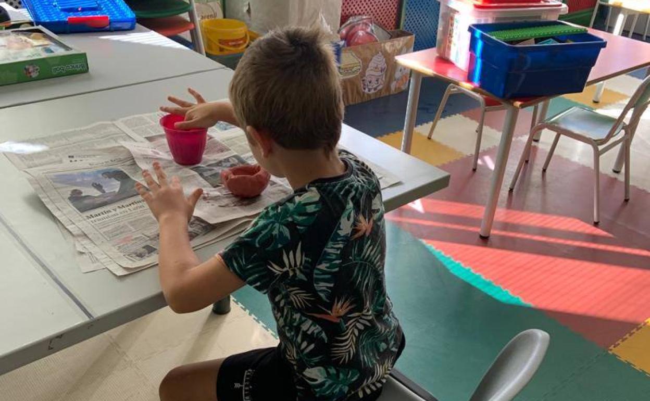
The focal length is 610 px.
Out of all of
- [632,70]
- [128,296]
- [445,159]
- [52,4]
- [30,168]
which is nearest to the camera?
[128,296]

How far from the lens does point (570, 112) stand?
2914mm

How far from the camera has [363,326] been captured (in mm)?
1013

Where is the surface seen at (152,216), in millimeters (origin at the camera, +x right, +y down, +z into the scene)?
(-298, 28, 1050)

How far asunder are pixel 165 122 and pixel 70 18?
0.91 meters

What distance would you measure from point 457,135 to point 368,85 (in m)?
0.67

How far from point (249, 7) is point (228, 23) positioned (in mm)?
172

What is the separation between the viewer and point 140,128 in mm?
1342

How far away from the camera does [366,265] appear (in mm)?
979

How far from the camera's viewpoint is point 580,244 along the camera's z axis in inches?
101

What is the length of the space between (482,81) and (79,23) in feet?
4.67

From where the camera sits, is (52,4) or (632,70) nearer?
(52,4)

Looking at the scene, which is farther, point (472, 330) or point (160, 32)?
point (160, 32)

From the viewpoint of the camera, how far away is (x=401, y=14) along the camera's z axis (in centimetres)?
425

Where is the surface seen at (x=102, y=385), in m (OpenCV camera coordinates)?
(-0.64, 0.54, 1.75)

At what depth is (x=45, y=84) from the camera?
1.59 m

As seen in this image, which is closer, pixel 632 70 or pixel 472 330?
pixel 472 330

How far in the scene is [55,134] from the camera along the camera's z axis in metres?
1.29

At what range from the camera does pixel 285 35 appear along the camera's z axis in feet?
2.99

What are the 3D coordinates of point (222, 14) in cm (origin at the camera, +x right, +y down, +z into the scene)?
(-62, -111, 363)

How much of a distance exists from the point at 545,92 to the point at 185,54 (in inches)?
51.6

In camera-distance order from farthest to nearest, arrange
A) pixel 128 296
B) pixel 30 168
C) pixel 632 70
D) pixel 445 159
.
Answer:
pixel 445 159 > pixel 632 70 > pixel 30 168 > pixel 128 296

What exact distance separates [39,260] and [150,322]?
1.12 meters
